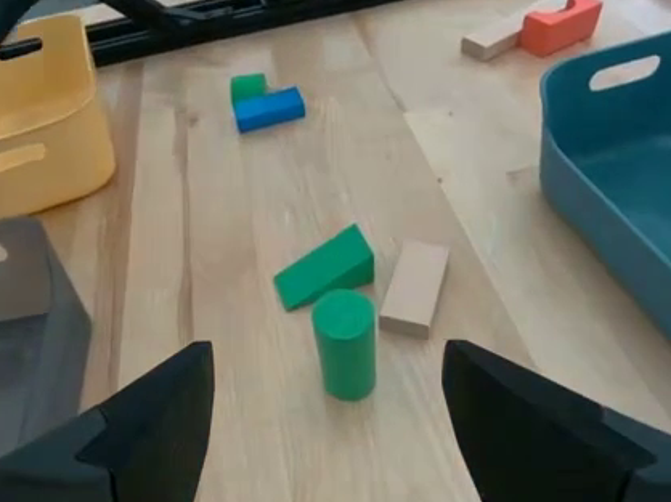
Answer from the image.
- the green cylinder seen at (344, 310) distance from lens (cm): 24.6
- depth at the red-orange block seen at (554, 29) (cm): 43.9
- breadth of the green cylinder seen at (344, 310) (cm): 2.7
